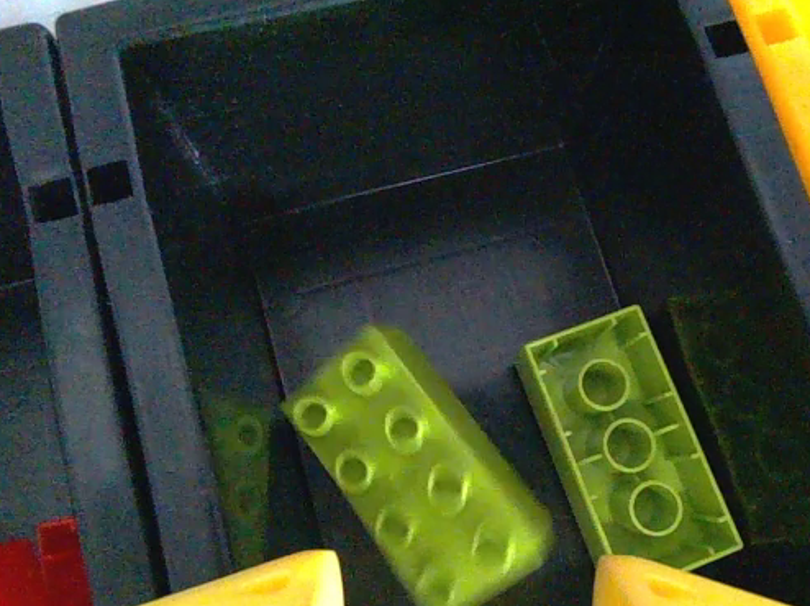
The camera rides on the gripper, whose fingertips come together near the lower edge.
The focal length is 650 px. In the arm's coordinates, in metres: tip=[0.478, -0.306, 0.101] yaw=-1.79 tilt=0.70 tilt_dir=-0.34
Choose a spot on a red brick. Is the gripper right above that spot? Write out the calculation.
Red brick: at (9, 593)
Spot straight below the gripper: (446, 562)
Gap right in the picture ~ -0.092 m
Gap up in the picture ~ -0.006 m
Picture right, in the arm's axes = (cos(yaw), sin(yaw)) = (cos(-1.79), sin(-1.79)) = (-0.217, -0.976)
Picture up, in the arm's axes = (-sin(yaw), cos(yaw)) = (0.976, -0.217)
Move = gap right * picture right + gap up * picture up = -0.092 * (-0.217, -0.976) + (-0.006) * (0.976, -0.217) = (0.014, 0.091) m
New position = tip + move = (0.478, -0.306) + (0.014, 0.091) = (0.492, -0.215) m
Length of the move = sqrt(0.014**2 + 0.091**2) = 0.092 m
Lined up (within 0.02 m)? 0.092 >= 0.02, so no
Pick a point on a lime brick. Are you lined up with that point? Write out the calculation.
Lime brick: at (420, 475)
Spot straight below the gripper: (446, 562)
Gap right in the picture ~ -0.006 m
Gap up in the picture ~ 0.019 m
Picture right, in the arm's axes = (cos(yaw), sin(yaw)) = (cos(-1.79), sin(-1.79)) = (-0.217, -0.976)
Picture up, in the arm's axes = (-sin(yaw), cos(yaw)) = (0.976, -0.217)
Move = gap right * picture right + gap up * picture up = -0.006 * (-0.217, -0.976) + 0.019 * (0.976, -0.217) = (0.020, 0.002) m
New position = tip + move = (0.478, -0.306) + (0.020, 0.002) = (0.498, -0.304) m
Length of the move = sqrt(0.020**2 + 0.002**2) = 0.02010 m
Lined up (within 0.02 m)? 0.02010 >= 0.02, so no
